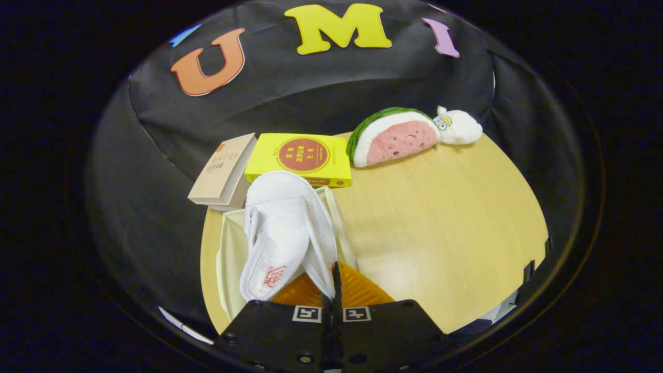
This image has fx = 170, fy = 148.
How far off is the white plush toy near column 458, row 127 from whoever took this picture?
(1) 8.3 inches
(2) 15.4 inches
(2) 15.4 inches
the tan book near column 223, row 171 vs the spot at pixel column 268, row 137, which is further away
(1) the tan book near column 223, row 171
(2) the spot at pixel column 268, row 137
(2) the spot at pixel column 268, row 137
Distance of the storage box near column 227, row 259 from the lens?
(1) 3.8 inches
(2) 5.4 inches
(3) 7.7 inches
(3) 7.7 inches
